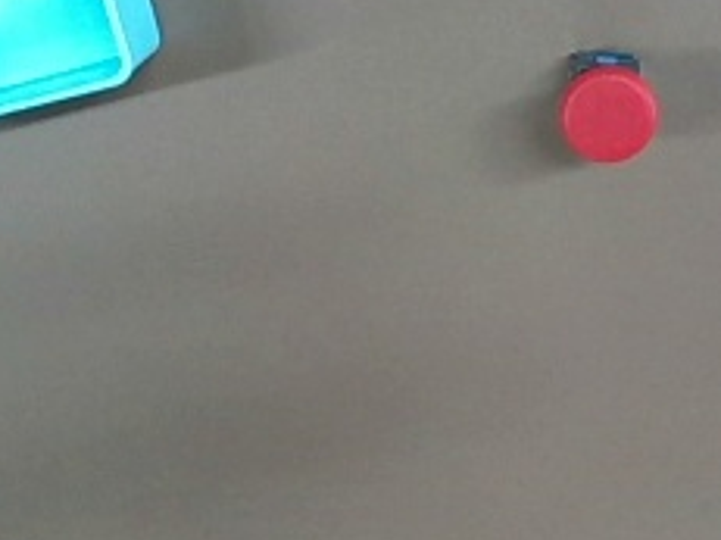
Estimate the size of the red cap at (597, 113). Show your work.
Physical span ≈ 3.8 cm
Opposite edges: (563, 113), (660, 113)
Span in pixels = 660 - 563 = 97 px
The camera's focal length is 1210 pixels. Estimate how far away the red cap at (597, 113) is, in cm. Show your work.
Distance from the camera = focal length × physical span / span in pixels = 1210 × 3.8 / 97 = 47.4 cm
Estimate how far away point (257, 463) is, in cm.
58.7
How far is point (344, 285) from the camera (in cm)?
57.2
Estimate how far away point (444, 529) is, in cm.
58.9
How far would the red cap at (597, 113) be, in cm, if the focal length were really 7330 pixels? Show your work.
Distance from the camera = focal length × physical span / span in pixels = 7330 × 3.8 / 97 = 287.2 cm
